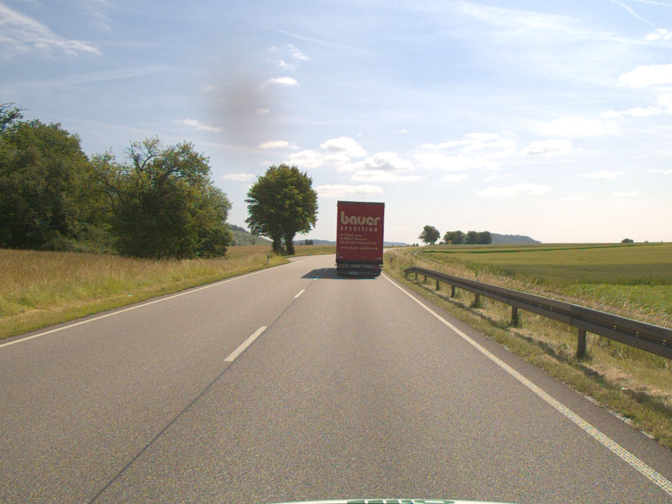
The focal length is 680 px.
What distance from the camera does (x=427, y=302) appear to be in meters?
20.0

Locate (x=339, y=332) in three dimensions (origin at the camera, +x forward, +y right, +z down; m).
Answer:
(12.59, 0.08, 1.42)

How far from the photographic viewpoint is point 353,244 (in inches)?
1407

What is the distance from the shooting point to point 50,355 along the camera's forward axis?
9855 mm

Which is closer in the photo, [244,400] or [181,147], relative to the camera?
[244,400]

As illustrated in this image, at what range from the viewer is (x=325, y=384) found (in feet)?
25.3

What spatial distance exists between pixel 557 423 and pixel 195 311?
38.9 ft

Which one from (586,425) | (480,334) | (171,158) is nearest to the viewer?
(586,425)

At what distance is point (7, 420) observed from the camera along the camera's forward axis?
244 inches

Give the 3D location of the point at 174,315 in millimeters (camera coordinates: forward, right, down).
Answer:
(15620, -3676, 1370)

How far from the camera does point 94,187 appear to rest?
46924 mm

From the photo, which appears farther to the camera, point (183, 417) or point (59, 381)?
point (59, 381)

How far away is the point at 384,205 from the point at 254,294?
14959 millimetres

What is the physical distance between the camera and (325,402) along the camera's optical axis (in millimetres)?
6822

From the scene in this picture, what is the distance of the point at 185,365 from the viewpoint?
8992 millimetres

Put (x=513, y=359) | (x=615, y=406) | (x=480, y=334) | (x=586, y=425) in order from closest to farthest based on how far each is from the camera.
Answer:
(x=586, y=425) → (x=615, y=406) → (x=513, y=359) → (x=480, y=334)

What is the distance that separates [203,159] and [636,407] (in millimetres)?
43211

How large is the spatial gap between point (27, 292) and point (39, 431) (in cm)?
1381

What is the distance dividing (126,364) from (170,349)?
1.42 meters

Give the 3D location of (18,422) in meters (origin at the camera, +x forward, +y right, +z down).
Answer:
(6.12, -2.80, 1.44)

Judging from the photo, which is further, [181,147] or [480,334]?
[181,147]

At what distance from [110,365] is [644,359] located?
8.00 metres

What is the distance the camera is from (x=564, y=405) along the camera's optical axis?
22.0 feet
